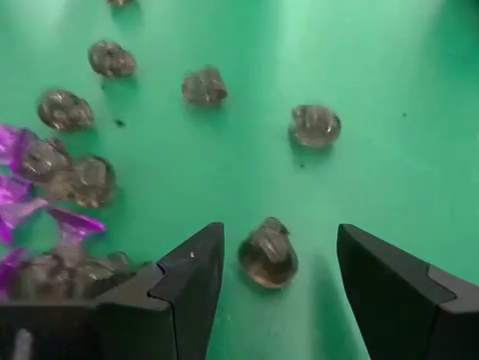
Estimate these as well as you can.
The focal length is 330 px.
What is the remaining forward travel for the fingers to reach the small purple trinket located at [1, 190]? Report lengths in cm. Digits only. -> 2.7
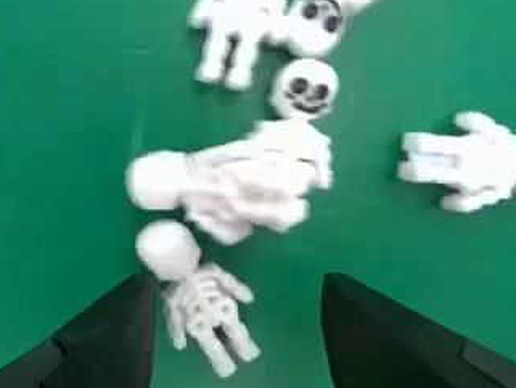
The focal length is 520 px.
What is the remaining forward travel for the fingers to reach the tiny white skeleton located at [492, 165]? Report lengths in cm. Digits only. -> 0.7
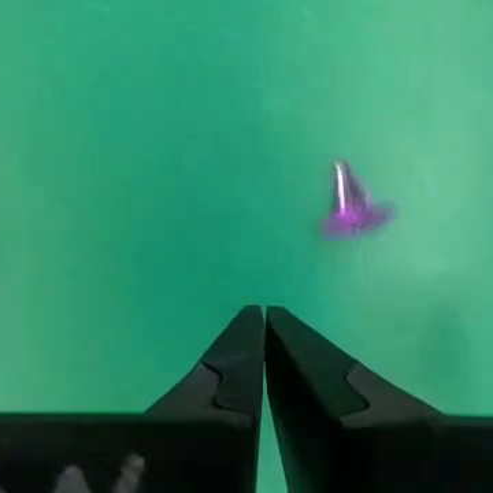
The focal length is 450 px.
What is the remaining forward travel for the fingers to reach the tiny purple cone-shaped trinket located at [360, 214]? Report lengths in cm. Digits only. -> 4.2
